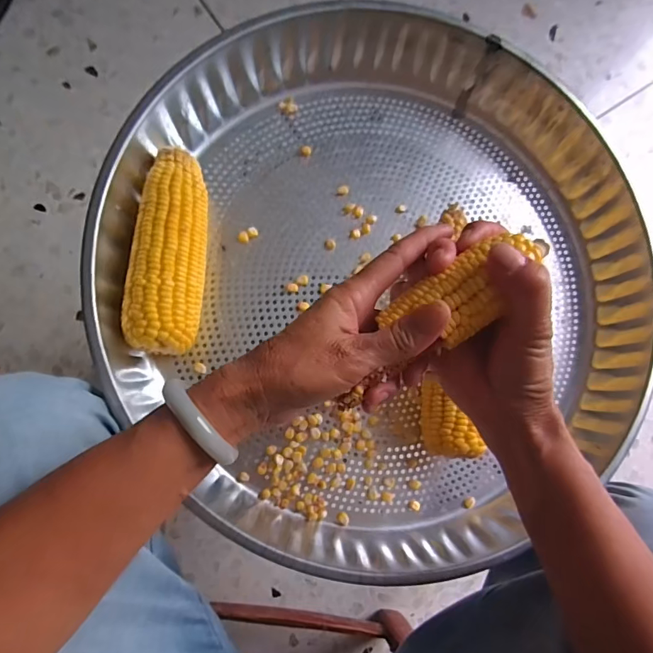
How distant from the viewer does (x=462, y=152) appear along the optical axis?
1.620 ft

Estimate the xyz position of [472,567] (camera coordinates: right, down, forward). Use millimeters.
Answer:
(119, 198, 325)

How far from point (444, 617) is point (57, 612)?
329 millimetres

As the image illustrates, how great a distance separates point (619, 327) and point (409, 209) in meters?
0.24

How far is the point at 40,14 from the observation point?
0.86 m

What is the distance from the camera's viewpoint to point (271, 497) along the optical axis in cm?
37.1

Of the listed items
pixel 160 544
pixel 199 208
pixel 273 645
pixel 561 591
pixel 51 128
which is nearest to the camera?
pixel 561 591

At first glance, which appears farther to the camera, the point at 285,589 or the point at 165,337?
the point at 285,589

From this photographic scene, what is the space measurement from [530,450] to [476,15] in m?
1.01

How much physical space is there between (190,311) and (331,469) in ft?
0.61

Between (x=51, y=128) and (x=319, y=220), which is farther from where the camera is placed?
(x=51, y=128)

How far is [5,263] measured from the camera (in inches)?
28.90

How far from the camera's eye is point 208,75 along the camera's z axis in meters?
0.42

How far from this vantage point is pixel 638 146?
100.0 cm

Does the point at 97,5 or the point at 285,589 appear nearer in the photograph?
the point at 285,589

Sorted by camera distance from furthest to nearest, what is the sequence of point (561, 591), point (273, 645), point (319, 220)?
point (273, 645)
point (319, 220)
point (561, 591)

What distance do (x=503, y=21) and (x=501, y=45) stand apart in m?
0.69

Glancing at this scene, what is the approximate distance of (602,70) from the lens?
102.9 centimetres

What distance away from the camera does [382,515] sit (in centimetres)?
38.3

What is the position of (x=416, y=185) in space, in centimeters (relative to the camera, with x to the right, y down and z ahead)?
(9.2, -13.8, 47.9)

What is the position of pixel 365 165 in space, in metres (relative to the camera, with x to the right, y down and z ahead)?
(0.039, -0.155, 0.473)

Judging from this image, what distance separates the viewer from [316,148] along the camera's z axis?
46.7 centimetres

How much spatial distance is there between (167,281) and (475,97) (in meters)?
0.37
